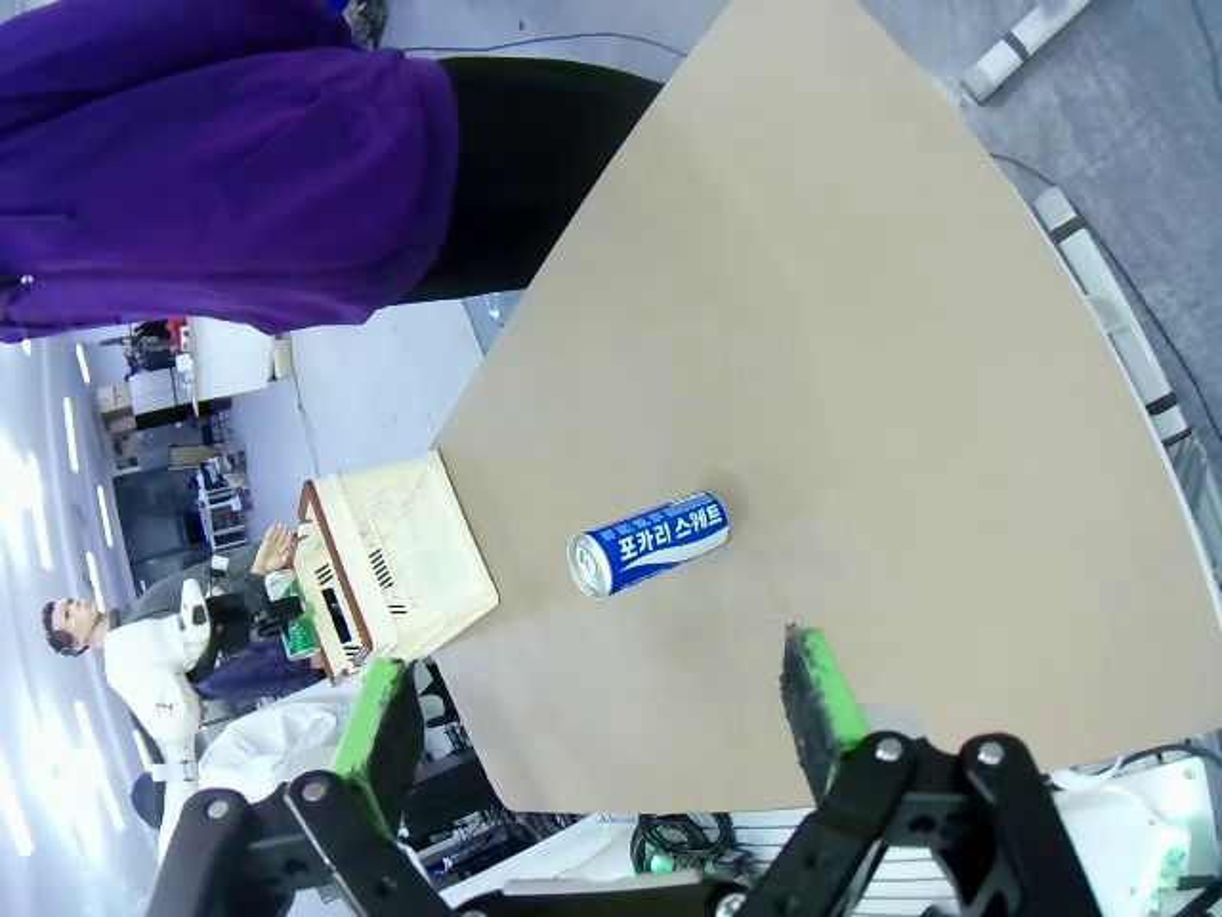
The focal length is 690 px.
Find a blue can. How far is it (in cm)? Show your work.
Pixel: (625, 553)
Opposite edges: (638, 515), (660, 572)
Span in the image = √((660 - 638)² + (572 - 515)²) = 61 px
Physical span ≈ 4.7 cm
Distance = focal length · physical span / span in the image = 690 · 4.7 / 61 = 53.2 cm
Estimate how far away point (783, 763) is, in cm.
58.4
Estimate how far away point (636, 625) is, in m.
0.719
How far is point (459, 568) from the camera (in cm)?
95.1
